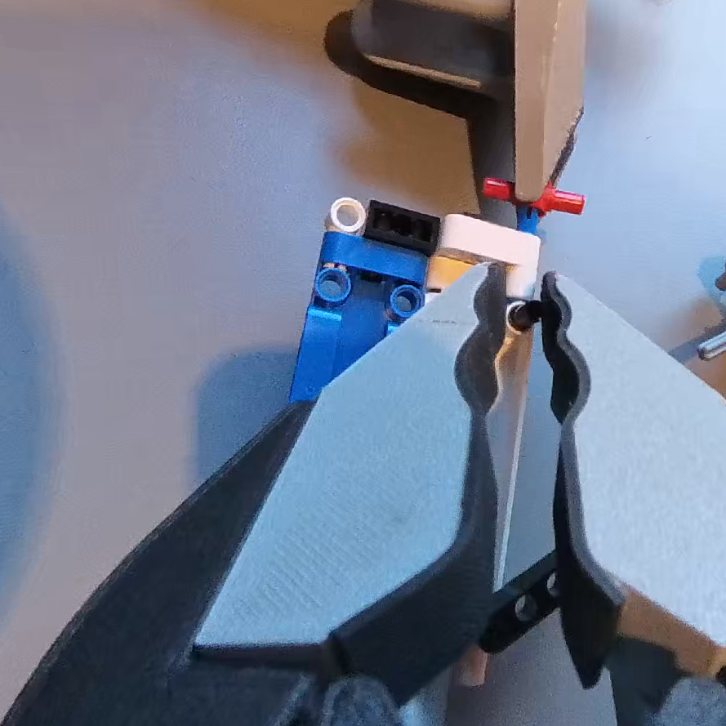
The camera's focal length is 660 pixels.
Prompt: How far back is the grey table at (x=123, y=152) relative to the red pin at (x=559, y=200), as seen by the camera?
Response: 37 mm

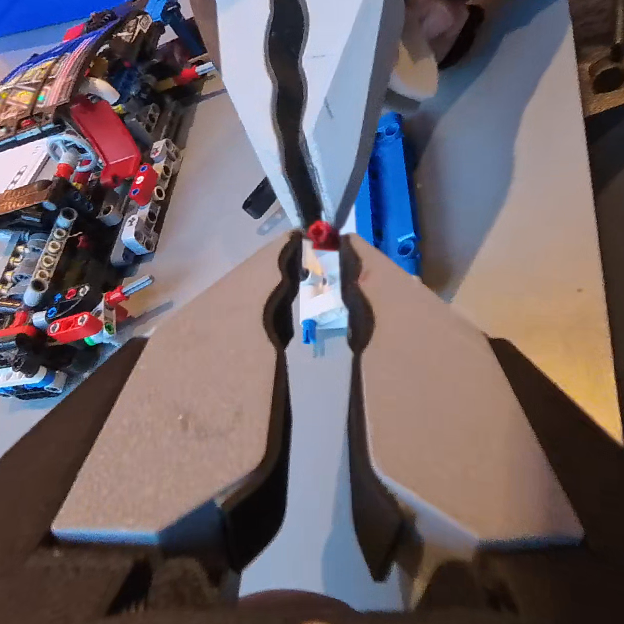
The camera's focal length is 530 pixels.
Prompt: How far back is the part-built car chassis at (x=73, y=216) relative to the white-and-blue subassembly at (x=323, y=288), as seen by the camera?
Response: 56 mm

